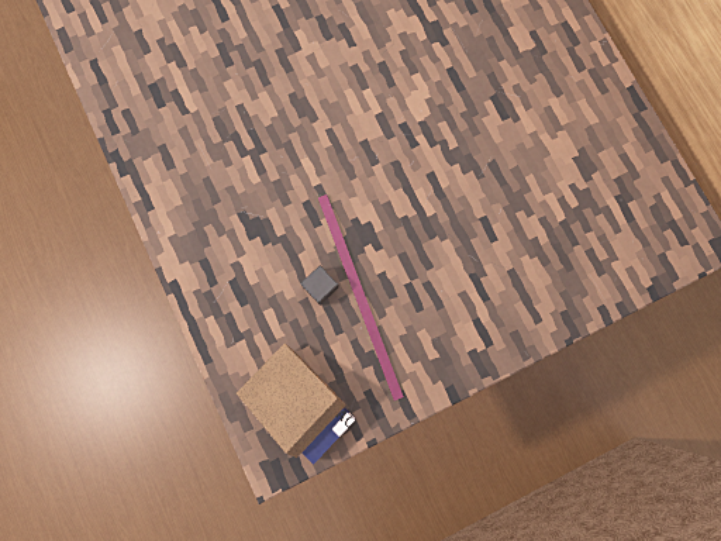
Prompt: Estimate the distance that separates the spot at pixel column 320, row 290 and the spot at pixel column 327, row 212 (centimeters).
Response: 10.7

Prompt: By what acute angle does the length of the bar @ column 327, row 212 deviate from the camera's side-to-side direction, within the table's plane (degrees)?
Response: 69

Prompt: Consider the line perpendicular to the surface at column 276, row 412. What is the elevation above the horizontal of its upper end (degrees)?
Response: 64

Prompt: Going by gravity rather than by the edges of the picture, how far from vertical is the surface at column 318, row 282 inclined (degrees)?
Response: 90

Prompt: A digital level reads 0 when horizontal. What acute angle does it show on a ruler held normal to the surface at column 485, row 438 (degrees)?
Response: 90

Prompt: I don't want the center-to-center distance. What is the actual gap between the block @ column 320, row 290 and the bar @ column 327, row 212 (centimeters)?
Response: 1.4

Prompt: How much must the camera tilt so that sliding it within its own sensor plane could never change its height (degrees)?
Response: 9

